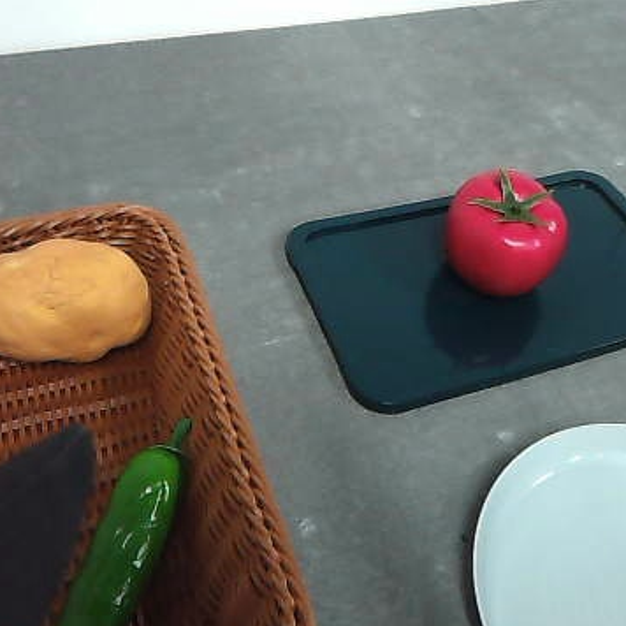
Give the lateral move that would center the gripper on the tomato. Give it in inches. 2.8in to the right
Do we move right or left to line up with the green pepper? left
how far till the fingertips are even with the green pepper
Give it in inches. 6.8in
Vertical offset of the green pepper w.r.t. gripper axis, end-effector frame. Give it in inches. 6.7in down
After going 20in forward, am I still short of the tomato? no
